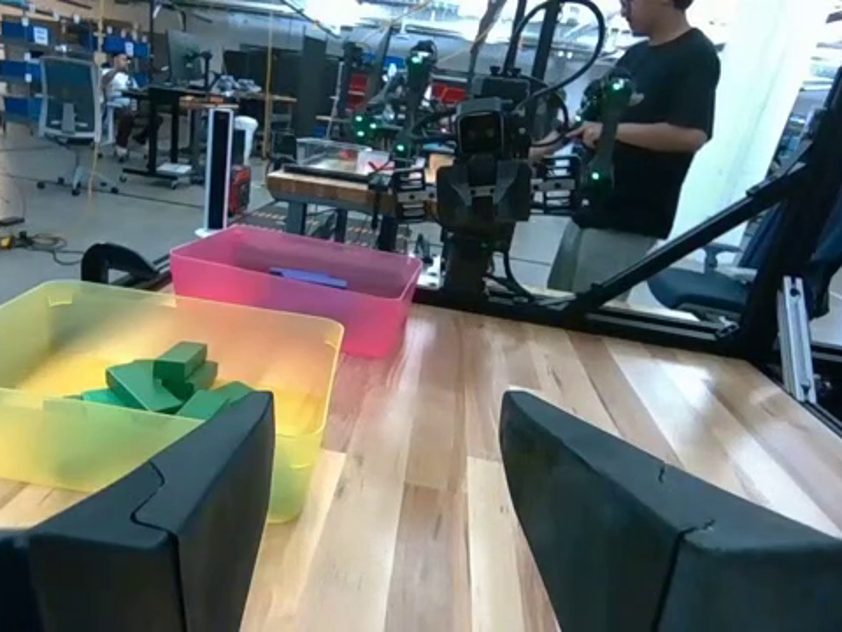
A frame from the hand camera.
Does reaching the green block at <185, 357> mean moving the hand left or right? Answer: Left
I need the approach-axis distance from the fingertips to the green block at <185, 357>. Answer: 298 mm
